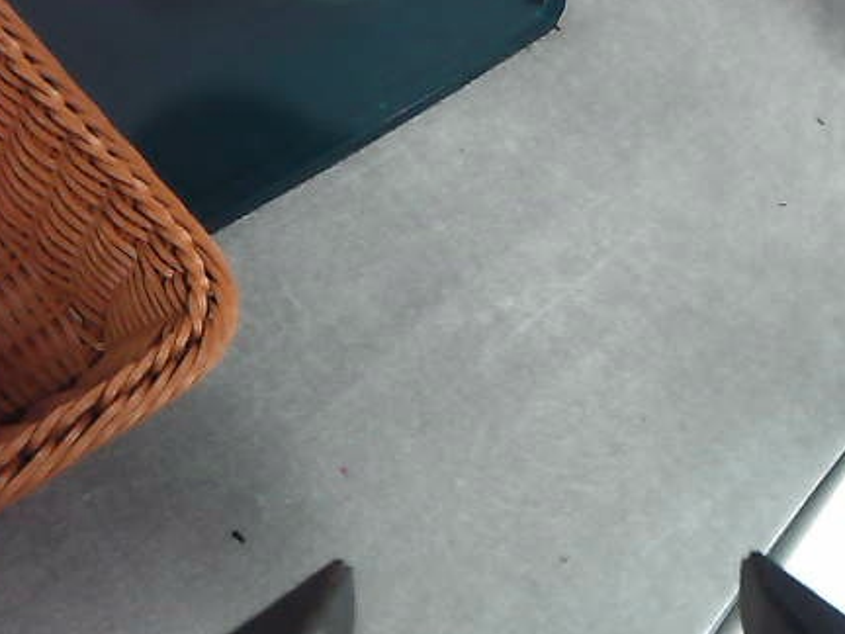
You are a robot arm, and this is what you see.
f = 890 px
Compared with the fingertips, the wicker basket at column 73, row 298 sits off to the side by 16 cm left.
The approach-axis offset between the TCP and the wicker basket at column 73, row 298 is 19 cm.
